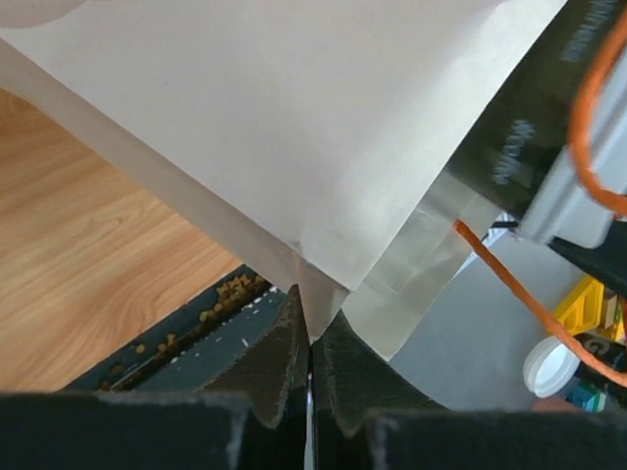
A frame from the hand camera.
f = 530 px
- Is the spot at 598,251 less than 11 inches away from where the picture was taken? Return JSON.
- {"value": true}
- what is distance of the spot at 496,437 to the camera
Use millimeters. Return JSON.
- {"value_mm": 33}
